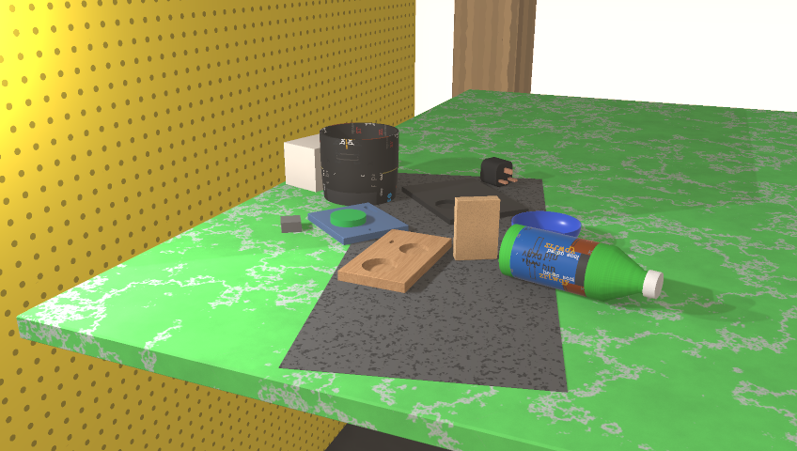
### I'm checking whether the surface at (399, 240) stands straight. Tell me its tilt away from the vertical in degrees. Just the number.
89

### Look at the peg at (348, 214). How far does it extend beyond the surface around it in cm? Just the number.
1.0

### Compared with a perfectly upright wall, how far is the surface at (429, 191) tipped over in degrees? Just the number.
90

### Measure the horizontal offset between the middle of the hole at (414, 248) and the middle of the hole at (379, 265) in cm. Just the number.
7.0

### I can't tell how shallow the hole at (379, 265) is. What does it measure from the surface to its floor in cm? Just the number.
0.8

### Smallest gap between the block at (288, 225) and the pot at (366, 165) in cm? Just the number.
10.5

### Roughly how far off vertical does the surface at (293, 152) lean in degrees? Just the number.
0

